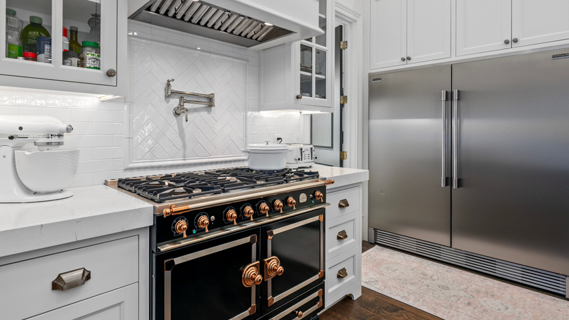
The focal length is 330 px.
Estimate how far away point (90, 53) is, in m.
1.474
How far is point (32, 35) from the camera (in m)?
1.341
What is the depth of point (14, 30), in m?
1.283
